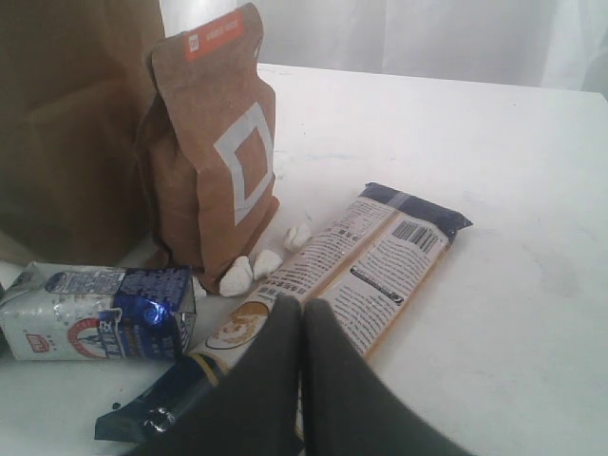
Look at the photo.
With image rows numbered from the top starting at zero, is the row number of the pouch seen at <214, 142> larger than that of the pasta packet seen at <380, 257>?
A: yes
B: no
B
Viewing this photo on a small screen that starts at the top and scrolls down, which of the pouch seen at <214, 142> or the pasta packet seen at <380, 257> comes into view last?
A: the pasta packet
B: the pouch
A
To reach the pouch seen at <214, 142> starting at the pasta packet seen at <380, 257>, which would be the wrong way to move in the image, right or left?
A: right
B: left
A
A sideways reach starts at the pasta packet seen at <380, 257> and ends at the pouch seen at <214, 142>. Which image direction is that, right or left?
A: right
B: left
B
